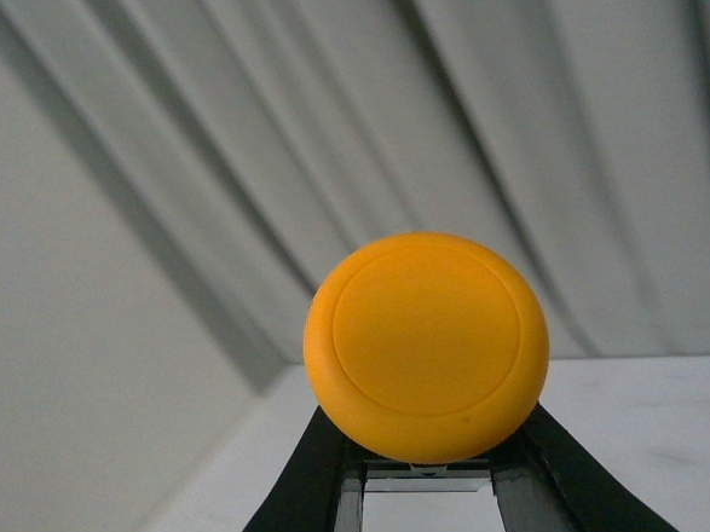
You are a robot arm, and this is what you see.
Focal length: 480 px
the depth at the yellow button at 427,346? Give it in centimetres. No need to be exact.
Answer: Approx. 7 cm.
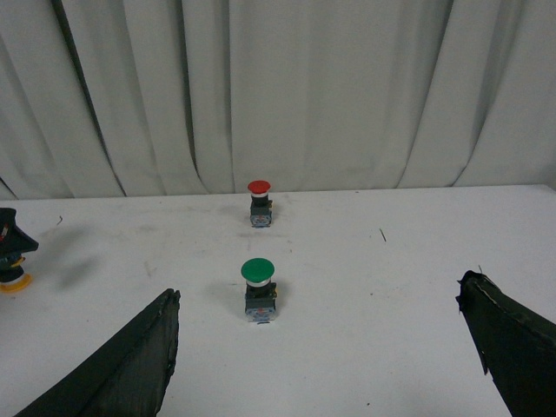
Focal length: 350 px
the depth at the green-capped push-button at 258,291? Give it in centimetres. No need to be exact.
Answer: Approx. 40 cm.
